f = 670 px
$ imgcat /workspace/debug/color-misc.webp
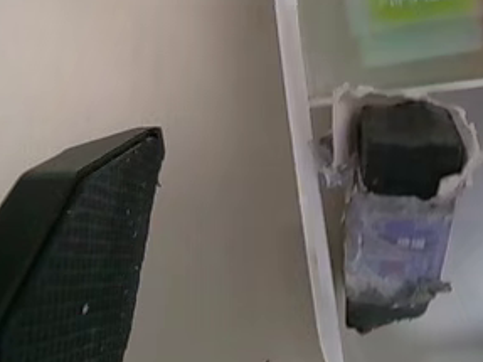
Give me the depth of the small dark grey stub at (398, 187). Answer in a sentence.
The depth is 10.2 cm.
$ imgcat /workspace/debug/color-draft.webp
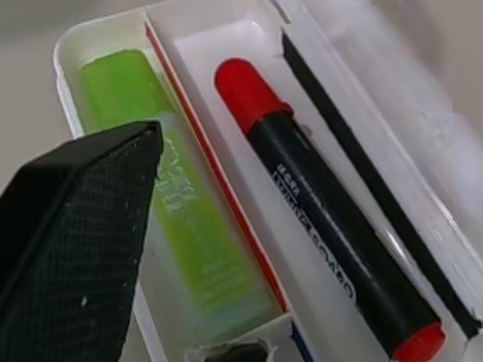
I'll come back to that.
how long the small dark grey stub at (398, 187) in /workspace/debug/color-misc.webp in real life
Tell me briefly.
About 3.6 cm, I think.
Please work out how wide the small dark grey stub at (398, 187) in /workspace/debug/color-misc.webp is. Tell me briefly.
Best guess: 1.7 cm.
